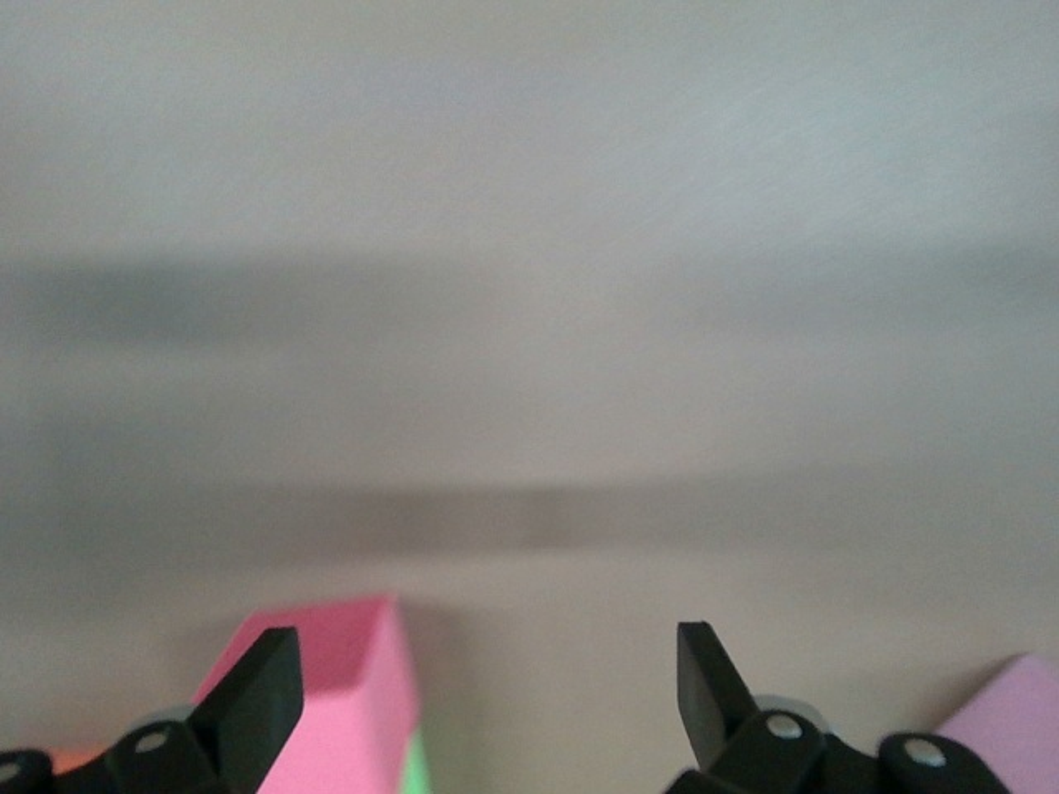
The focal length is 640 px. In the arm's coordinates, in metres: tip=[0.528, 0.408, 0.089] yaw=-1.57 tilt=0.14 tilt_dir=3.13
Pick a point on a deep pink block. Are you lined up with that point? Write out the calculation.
Deep pink block: pixel (348, 745)
Spot straight below the gripper: (503, 492)
Gap right in the picture ≈ -0.050 m
Gap up in the picture ≈ -0.063 m
Picture right, in the arm's axes = (cos(yaw), sin(yaw)) = (cos(-1.57), sin(-1.57)) = (0.001, -1.000)
Picture up, in the arm's axes = (-sin(yaw), cos(yaw)) = (1.000, 0.001)
Move = gap right × picture right + gap up × picture up = -0.050 × (0.001, -1.000) + (-0.063) × (1.000, 0.001) = (-0.063, 0.050) m
Goal = tip + move = (0.528, 0.408) + (-0.063, 0.050) = (0.465, 0.458) m
Distance to move = √((-0.063)² + 0.050²) = 0.080 m
Lined up (within 0.02 m)? 0.080 ≥ 0.02, so no
